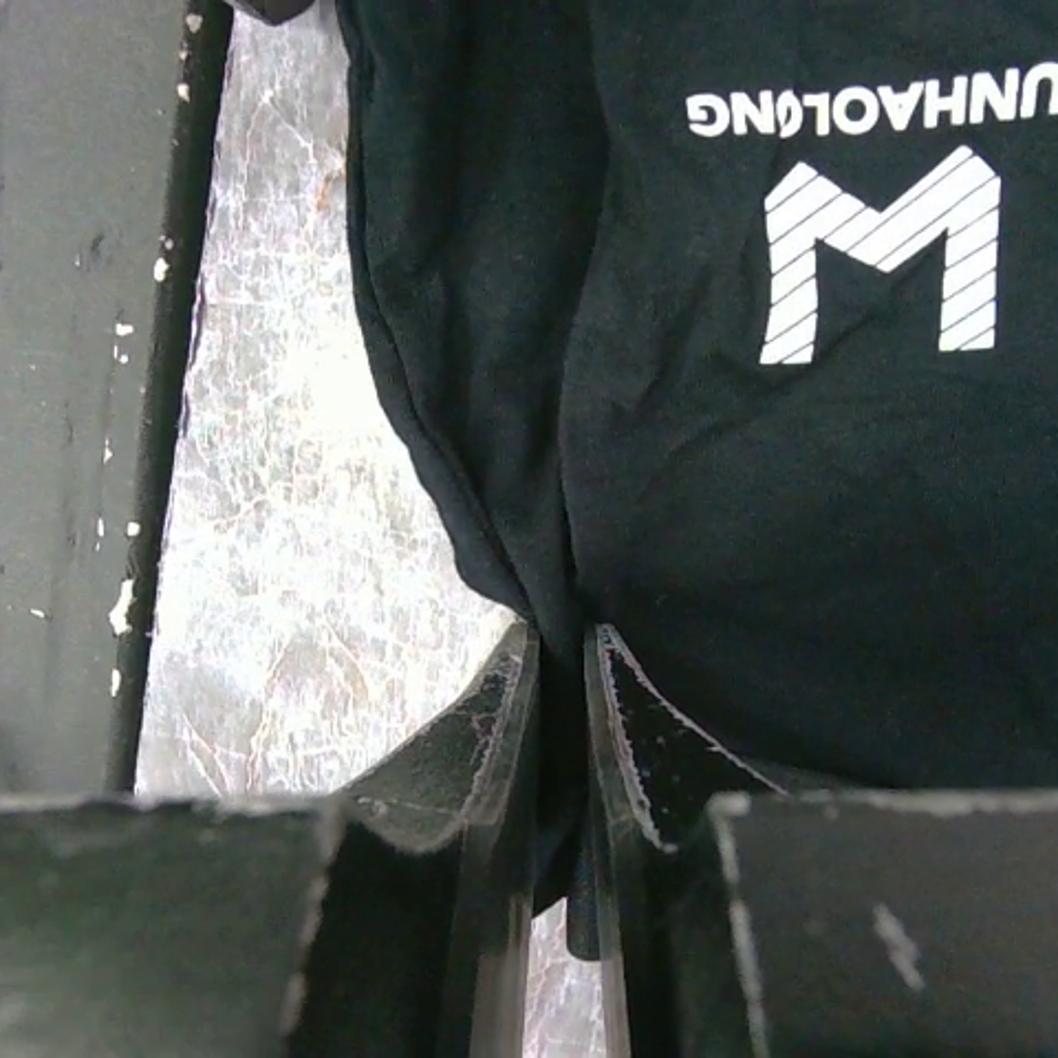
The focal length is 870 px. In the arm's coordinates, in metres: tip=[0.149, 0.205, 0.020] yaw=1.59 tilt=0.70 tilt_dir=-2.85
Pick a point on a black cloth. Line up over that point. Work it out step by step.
Black cloth: pixel (959, 545)
Spot straight below the gripper: (564, 651)
Gap right in the image ≈ 0.062 m
Gap up in the image ≈ 0.022 m
Image right, in the arm's axes = (cos(yaw), sin(yaw)) = (cos(1.59), sin(1.59)) = (-0.019, 1.000)
Image up, in the arm's axes = (-sin(yaw), cos(yaw)) = (-1.000, -0.019)
Move = gap right × image right + gap up × image up = 0.062 × (-0.019, 1.000) + 0.022 × (-1.000, -0.019) = (-0.023, 0.062) m
Target = tip + move = (0.149, 0.205) + (-0.023, 0.062) = (0.126, 0.267) m
Distance to move = √((-0.023)² + 0.062²) = 0.066 m
Already lined up (within 0.02 m)? 0.066 ≥ 0.02, so no
